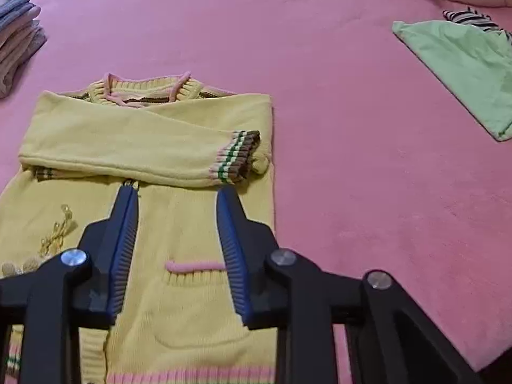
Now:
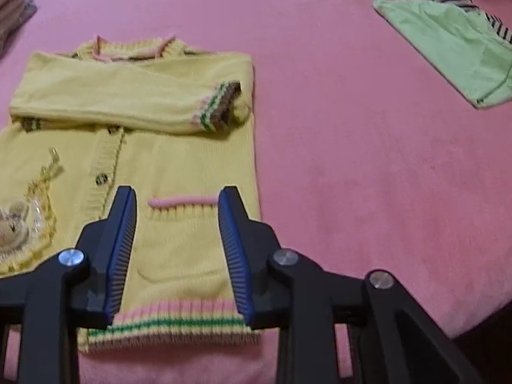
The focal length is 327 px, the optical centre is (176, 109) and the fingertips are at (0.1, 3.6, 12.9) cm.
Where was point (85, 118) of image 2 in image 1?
[97, 170]
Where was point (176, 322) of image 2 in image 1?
out of view
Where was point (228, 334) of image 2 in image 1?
out of view
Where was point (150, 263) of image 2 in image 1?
[167, 329]
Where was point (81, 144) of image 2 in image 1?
[94, 197]
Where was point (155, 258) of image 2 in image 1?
[172, 324]
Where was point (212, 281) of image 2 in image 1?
[228, 350]
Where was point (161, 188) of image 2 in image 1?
[178, 250]
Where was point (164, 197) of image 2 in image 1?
[181, 260]
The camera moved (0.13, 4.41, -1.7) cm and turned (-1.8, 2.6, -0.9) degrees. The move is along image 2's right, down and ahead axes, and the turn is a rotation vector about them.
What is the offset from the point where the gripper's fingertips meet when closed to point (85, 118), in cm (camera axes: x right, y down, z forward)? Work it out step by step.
Match in image 1: (97, 170)
Lens distortion: small
Corrected for the turn = (97, 170) rotated by (1.8, -2.6, 0.9) degrees = (81, 159)
Disparity in y = 159 - 118 = 41 px
Pixels from centre = 159 - 109 = 50 px
Depth = (focal length * move down - pixels from centre * move ahead) / disparity = (327 * 4.41 - 50 * (-1.7)) / 41 = (1442.07 - (-85)) / 41 = 1527.07 / 41 = 37.2 cm
Right of the camera ≈ -10.7 cm
Down from the camera ≈ 1.0 cm
From the fingertips = (right, down, depth) - fingertips = (-10.7, 1.0, 37.2) - (0.1, 3.6, 12.9) = (-10.8, -2.6, 24.3) cm
Would the fingertips close on that exact spot? no
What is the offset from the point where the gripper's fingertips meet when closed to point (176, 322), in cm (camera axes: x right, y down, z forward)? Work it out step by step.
Match in image 1: out of view, so can't triangulate
Depth ≈ 18.7 cm
Right of the camera ≈ 0.0 cm
Down from the camera ≈ 14.4 cm
From the fingertips = (right, down, depth) - fingertips = (0.0, 14.4, 18.7) - (0.1, 3.6, 12.9) = (-0.1, 10.8, 5.8) cm
Would the fingertips close on that exact spot? no
